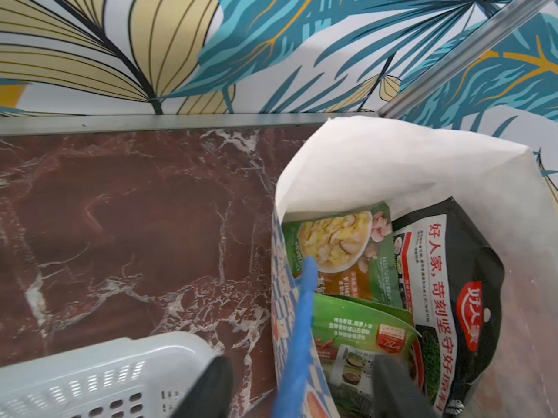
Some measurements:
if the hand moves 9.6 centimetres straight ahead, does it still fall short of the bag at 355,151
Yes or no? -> Yes.
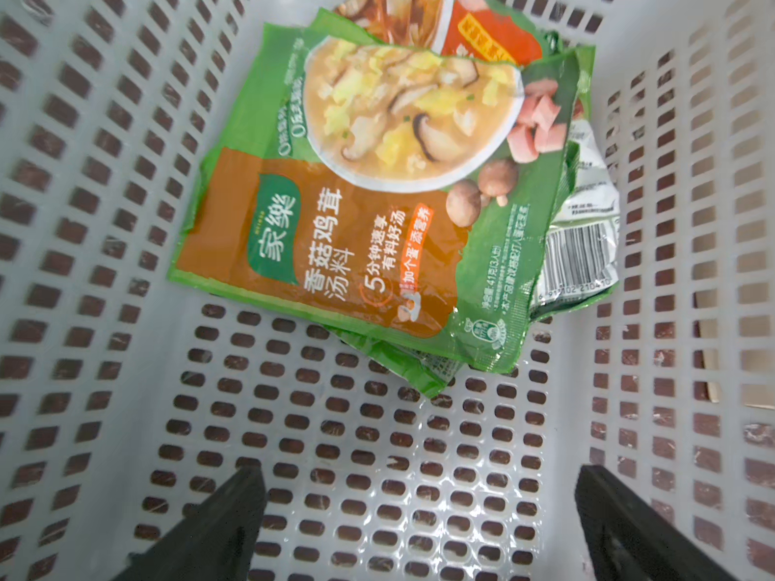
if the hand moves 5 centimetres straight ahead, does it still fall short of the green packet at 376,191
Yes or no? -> Yes.
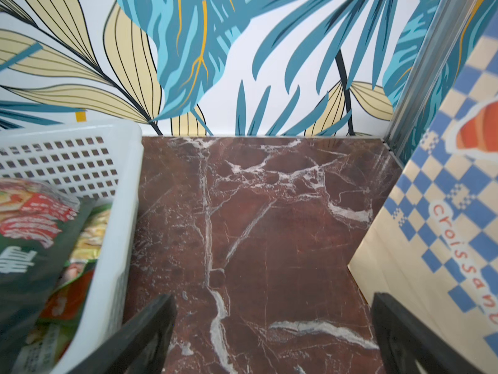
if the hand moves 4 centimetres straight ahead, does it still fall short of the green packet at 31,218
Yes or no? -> Yes.
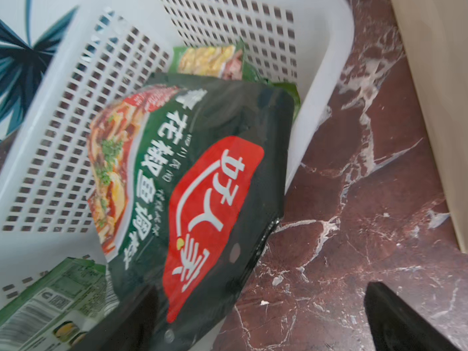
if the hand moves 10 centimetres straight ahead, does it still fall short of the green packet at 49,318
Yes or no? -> No.
